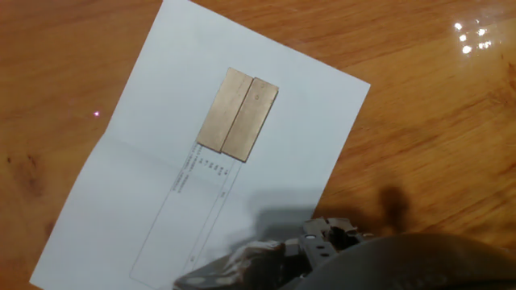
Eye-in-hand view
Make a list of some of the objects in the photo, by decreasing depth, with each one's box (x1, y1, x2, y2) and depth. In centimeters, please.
- white paper sheet: [31, 0, 369, 290]; 34.4 cm
- wooden block: [197, 68, 252, 152]; 33.4 cm
- wooden block: [222, 78, 278, 162]; 33.3 cm

